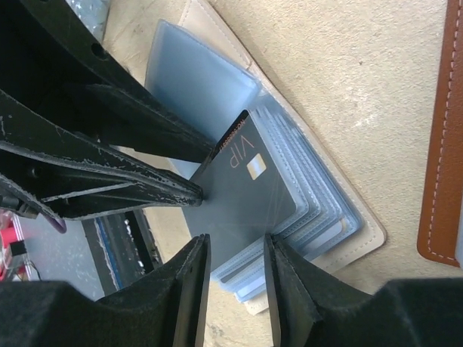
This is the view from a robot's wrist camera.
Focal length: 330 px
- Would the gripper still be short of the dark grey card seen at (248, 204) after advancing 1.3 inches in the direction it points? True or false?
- false
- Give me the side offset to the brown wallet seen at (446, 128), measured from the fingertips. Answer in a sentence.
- For the fingers to line up with the brown wallet seen at (446, 128), the hand should shift 2.7 inches to the right.
